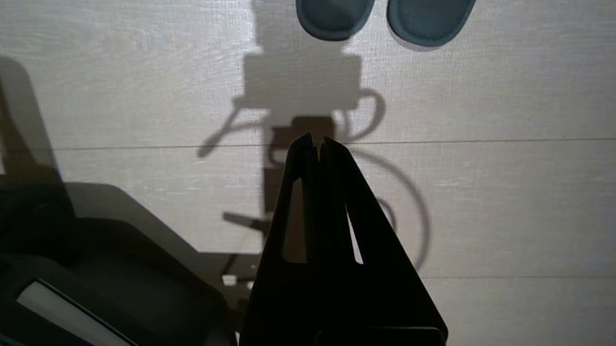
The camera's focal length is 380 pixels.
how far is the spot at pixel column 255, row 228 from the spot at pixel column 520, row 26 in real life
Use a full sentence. The actual distance between the spot at pixel column 520, row 26 and the spot at pixel column 255, row 228 is close to 0.38 metres.
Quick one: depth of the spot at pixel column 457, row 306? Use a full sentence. From the viewpoint of this photo, the spot at pixel column 457, row 306 is 0.55 metres away.
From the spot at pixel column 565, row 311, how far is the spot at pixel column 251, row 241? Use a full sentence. The direct distance between the spot at pixel column 565, row 311 and the spot at pixel column 251, row 241 works out to 0.46 metres.
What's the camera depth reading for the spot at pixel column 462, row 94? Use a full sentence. Judging by eye, the spot at pixel column 462, row 94 is 0.43 metres from the camera.
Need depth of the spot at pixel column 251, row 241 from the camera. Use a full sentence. In this image, the depth of the spot at pixel column 251, row 241 is roughly 0.50 metres.
